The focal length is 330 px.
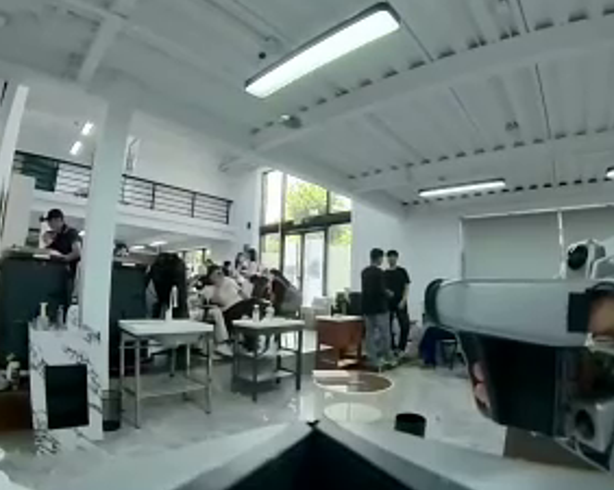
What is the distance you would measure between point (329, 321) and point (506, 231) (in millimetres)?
3240

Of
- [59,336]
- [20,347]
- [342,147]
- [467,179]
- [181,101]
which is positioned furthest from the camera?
[467,179]

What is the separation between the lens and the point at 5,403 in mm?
1621

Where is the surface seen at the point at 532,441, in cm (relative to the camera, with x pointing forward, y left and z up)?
(84.2, -74.0, -62.6)

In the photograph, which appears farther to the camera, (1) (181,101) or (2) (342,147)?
(2) (342,147)

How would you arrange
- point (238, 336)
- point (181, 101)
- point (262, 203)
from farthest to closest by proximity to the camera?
point (262, 203)
point (238, 336)
point (181, 101)

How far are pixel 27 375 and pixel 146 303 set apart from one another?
1224 mm

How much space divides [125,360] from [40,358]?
3.558ft

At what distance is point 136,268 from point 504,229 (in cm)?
526.4

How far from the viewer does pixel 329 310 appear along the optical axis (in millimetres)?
5067

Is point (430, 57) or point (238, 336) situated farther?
point (238, 336)

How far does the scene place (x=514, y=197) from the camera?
15.595 ft

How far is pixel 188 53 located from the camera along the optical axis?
2.170m

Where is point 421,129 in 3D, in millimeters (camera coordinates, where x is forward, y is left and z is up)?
(3358, -1229, 1250)

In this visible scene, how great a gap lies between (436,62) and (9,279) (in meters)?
3.627

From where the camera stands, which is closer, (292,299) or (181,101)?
(181,101)

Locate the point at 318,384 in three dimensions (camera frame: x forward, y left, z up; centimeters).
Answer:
(233.7, -9.5, -105.2)

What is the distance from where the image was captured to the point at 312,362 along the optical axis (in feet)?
13.958

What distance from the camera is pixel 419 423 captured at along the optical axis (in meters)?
2.020

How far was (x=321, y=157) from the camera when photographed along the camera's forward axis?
167.15 inches

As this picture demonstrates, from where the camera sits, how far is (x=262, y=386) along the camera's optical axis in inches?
134.25

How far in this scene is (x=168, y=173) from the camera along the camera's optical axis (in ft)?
19.353

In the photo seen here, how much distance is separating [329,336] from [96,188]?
3.324 m
